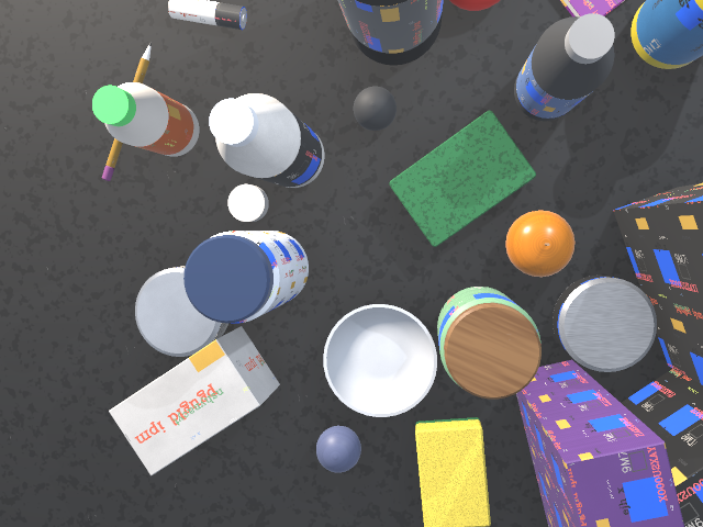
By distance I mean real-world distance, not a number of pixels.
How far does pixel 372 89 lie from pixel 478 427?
32.2 cm

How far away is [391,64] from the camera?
57.9 cm

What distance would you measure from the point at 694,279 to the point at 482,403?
0.231m

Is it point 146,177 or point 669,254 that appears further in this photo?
point 146,177

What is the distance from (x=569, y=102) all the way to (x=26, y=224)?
1.744 ft

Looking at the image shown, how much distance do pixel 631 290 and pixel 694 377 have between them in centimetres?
8.7

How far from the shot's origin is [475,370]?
0.466 meters

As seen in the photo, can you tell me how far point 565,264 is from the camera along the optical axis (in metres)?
0.533

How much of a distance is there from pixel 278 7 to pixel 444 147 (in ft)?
0.702

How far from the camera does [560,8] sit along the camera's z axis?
0.562 m

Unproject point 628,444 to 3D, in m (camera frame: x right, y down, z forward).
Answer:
(0.165, 0.107, 0.361)

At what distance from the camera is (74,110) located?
623 millimetres

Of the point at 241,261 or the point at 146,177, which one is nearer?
the point at 241,261

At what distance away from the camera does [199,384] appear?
54.4cm

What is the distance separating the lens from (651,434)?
366mm

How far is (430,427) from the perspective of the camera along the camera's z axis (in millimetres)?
574

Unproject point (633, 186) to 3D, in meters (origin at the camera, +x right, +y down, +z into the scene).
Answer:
(0.261, -0.072, 0.562)

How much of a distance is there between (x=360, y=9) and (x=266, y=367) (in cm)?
34.0

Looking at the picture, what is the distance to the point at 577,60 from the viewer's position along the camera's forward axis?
1.385 ft

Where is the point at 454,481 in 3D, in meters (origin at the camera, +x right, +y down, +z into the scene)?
(0.095, 0.202, 0.568)
